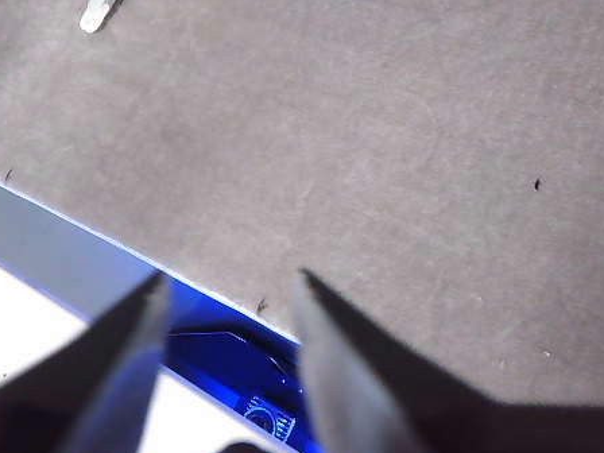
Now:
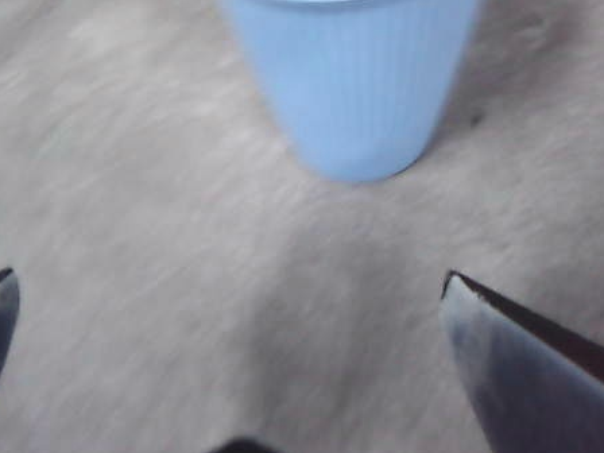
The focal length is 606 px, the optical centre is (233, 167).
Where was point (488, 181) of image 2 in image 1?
out of view
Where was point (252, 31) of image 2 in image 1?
out of view
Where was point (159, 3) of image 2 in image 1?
out of view
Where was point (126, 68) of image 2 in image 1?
out of view
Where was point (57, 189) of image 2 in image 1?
[187, 15]
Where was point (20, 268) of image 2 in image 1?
[174, 59]
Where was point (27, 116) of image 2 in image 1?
out of view
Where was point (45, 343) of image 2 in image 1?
[193, 94]
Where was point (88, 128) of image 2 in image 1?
out of view
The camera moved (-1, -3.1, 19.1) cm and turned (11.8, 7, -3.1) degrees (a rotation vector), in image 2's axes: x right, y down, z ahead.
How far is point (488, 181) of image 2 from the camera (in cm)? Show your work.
Same point in image 1: out of view, so can't triangulate
Depth ≈ 21.7 cm
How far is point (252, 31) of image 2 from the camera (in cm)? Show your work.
Same point in image 1: out of view, so can't triangulate
Depth ≈ 16.2 cm
